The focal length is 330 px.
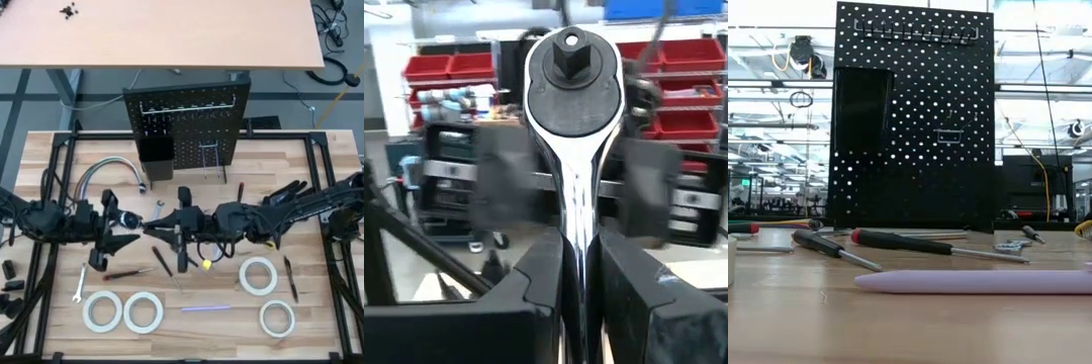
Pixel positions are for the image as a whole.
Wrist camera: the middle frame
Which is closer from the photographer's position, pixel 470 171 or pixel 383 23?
pixel 470 171

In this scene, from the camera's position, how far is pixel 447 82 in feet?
11.842

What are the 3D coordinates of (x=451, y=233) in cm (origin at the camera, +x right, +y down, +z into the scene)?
(-75.1, 40.6, 258.6)

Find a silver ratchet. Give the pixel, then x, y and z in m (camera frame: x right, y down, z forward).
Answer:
(569, 61), at (0.007, -0.037, 0.101)

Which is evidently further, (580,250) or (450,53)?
(450,53)

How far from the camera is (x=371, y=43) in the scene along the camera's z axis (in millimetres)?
4690

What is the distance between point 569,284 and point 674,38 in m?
3.758

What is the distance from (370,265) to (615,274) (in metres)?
0.490

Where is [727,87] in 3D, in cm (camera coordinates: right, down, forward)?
(183.5, -95.5, 328.6)

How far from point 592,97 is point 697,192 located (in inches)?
4.68

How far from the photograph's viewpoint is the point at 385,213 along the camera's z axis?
44.9cm

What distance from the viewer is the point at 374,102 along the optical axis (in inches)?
191.33

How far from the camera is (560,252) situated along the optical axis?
0.084 metres

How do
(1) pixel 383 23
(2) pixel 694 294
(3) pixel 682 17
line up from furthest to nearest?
(1) pixel 383 23, (3) pixel 682 17, (2) pixel 694 294

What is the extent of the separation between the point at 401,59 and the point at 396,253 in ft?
9.717

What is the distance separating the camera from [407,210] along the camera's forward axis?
8.121ft

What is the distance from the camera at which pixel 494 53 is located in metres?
3.658

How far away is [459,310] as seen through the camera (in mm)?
34
